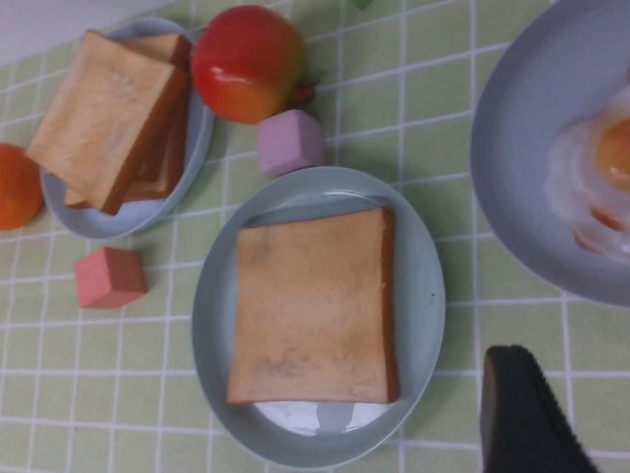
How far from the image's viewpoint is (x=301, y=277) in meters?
0.38

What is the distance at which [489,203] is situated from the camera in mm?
336

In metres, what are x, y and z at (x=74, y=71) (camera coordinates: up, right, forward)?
(0.133, -0.194, 0.499)

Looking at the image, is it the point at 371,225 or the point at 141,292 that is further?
the point at 141,292

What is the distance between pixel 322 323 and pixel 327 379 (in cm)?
3.4

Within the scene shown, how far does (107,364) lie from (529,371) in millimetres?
453

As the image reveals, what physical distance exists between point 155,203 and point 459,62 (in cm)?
26.4

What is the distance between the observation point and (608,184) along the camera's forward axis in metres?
0.30

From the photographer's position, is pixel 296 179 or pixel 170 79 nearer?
pixel 296 179

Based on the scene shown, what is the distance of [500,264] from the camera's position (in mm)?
340

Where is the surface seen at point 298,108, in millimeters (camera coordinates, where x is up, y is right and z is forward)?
(93, -12, 435)

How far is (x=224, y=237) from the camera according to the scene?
0.43 metres

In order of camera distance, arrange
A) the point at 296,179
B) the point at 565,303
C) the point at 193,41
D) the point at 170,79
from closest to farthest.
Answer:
1. the point at 565,303
2. the point at 296,179
3. the point at 170,79
4. the point at 193,41

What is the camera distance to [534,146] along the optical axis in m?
0.34

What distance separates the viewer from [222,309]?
1.437 feet

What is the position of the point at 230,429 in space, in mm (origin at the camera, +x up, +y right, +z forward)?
(-127, -55, 394)

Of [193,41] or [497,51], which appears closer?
[497,51]

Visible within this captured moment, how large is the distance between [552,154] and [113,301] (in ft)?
1.12

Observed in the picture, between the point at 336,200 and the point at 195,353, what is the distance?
0.473ft

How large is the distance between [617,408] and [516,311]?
2.77 inches

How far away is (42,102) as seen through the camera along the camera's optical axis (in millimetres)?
611

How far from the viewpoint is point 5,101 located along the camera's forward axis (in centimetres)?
64.6

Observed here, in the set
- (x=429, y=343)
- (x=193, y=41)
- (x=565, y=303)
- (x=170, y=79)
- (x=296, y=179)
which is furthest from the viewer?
(x=193, y=41)
